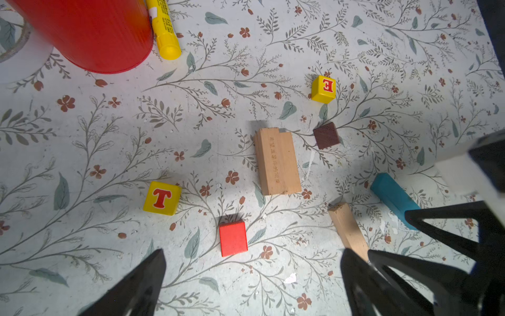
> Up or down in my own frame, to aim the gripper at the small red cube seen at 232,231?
down
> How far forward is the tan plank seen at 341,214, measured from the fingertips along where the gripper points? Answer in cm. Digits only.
11.8
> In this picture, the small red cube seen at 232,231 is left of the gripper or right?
left
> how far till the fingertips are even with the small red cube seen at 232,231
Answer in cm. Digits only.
8.4
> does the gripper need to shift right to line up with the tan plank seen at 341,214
yep
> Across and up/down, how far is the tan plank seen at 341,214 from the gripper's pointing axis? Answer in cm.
12.0 right / 8.2 down
